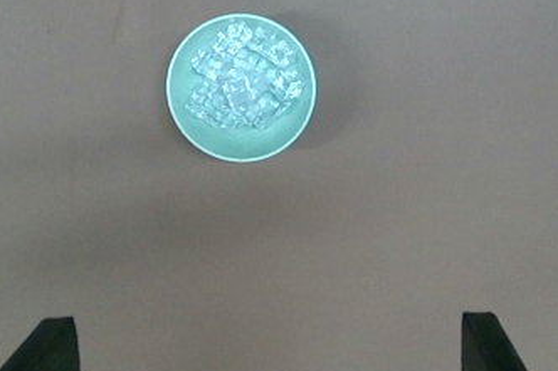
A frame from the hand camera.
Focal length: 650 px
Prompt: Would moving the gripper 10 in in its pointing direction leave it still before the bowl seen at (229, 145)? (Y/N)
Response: Y

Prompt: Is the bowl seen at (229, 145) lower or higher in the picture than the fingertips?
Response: In the picture, the bowl seen at (229, 145) appears higher than the fingertips.

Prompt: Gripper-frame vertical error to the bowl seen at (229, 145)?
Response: Move the gripper 1.7 in down.

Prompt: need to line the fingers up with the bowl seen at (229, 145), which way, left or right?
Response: For the bowl seen at (229, 145), it's left.

